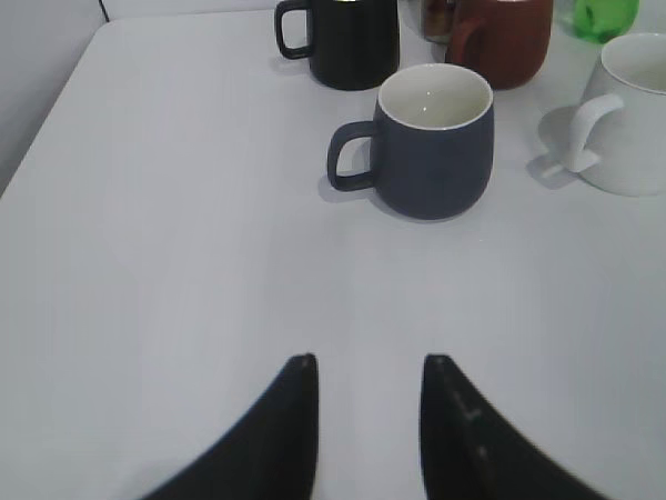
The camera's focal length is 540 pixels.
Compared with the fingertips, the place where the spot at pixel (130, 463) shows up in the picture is lower.
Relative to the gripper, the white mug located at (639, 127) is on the right.
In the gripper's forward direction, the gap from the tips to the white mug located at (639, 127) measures 0.28 m.
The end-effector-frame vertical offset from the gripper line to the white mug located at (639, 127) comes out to 0.02 m up.
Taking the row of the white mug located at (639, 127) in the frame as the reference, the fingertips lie below it.
